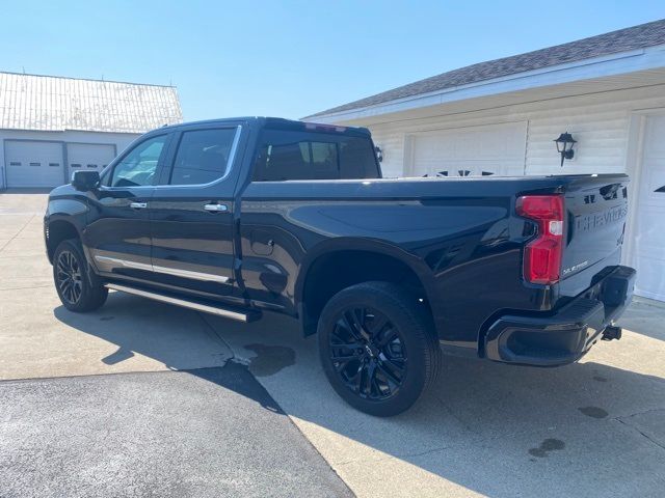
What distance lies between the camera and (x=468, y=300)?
3193 mm

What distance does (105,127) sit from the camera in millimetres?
32562

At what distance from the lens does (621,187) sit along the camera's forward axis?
402 cm

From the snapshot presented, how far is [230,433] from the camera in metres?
3.47

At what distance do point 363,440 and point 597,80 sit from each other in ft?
18.3

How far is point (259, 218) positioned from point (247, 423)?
1.50 metres

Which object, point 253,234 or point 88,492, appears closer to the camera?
point 88,492

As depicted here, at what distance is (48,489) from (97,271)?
3342 millimetres

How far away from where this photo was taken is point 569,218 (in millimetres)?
3049

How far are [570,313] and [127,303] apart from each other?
17.4ft

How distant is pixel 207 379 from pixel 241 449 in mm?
1168

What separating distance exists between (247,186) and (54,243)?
3.34m

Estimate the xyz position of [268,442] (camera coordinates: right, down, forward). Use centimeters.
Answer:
(-39, 118, 337)

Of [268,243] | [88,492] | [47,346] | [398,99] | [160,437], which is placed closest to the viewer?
[88,492]

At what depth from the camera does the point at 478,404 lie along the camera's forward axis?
3.96m

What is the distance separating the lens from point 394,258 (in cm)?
355

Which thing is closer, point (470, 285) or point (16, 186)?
point (470, 285)

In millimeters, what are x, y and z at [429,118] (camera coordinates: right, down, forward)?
(1897, -2546, 10750)

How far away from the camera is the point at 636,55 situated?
19.7ft

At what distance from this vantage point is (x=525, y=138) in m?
8.87

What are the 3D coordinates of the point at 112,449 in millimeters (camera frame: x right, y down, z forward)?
(-1291, 1181, 3234)

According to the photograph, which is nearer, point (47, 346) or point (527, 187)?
point (527, 187)

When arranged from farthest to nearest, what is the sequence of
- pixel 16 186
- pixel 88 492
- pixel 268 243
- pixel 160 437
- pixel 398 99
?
pixel 16 186 → pixel 398 99 → pixel 268 243 → pixel 160 437 → pixel 88 492
